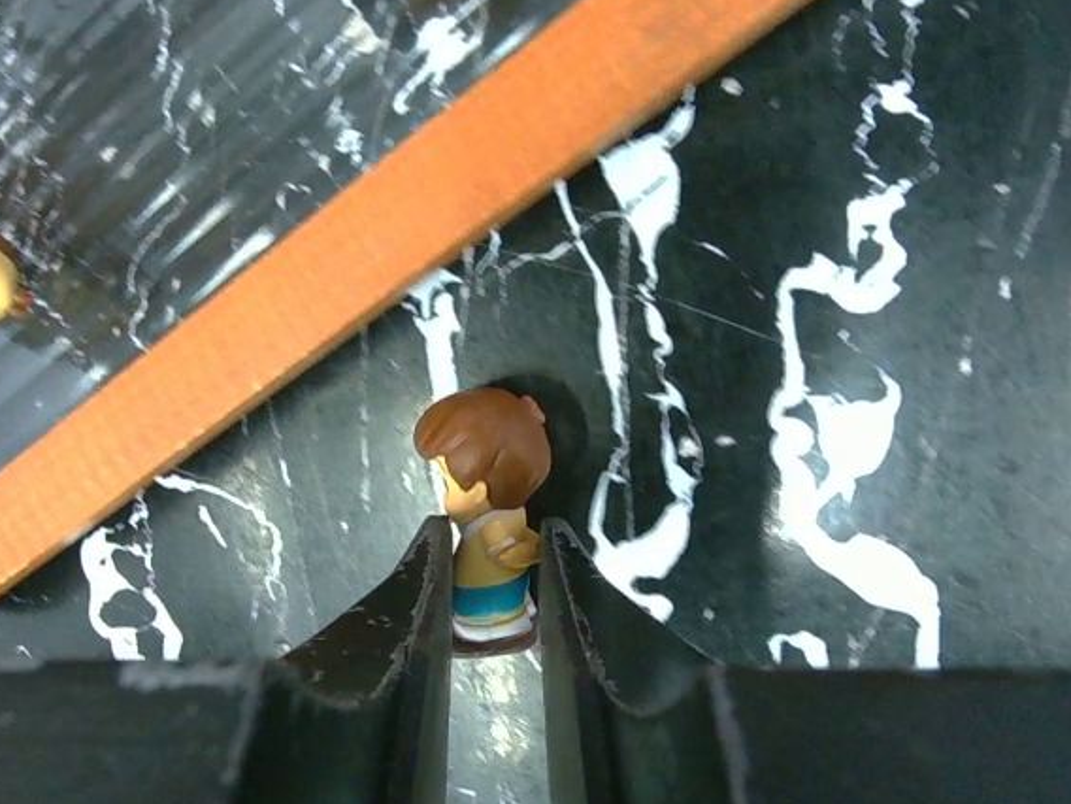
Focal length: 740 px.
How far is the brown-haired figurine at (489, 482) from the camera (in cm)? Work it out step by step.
True span ≈ 4.9 cm
Edge pixels: (472, 391), (520, 647)
Span in pixels = √((520 − 472)² + (647 − 391)²) = 260 px
Depth = focal length × true span / span in pixels = 740 × 4.9 / 260 = 13.9 cm
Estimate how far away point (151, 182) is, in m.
0.17
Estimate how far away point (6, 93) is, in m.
0.17
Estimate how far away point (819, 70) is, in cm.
13.1
